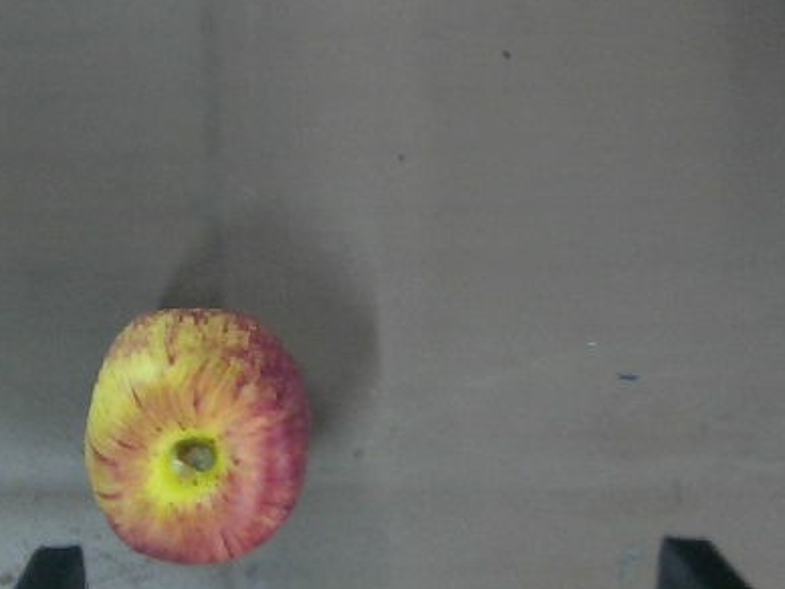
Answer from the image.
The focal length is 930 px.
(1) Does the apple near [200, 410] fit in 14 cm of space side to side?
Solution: Yes.
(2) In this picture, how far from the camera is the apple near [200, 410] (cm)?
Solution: 25.2
